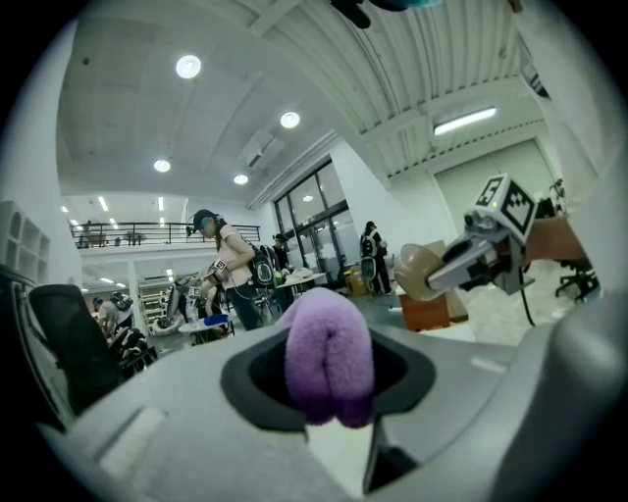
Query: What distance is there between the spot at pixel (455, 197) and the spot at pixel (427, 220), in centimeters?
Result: roughly 93.4cm
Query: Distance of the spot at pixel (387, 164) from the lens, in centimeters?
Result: About 289.7cm.
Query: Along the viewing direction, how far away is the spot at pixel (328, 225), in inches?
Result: It's about 197.2in away.
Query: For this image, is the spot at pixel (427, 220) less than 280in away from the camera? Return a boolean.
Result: true
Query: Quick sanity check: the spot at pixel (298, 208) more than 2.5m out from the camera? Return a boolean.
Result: true
